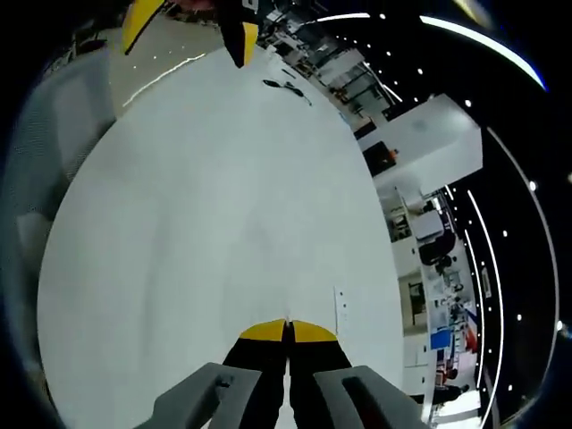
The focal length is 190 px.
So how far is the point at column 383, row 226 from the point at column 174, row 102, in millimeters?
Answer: ~1044 mm.
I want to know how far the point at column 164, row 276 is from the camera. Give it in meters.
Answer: ~0.204 m.
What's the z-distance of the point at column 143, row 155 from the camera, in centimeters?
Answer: ~22.4 cm.
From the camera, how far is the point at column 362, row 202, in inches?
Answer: ~31.5 in.
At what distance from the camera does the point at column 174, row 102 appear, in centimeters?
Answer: ~29.3 cm.
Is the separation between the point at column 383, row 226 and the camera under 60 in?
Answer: Yes.
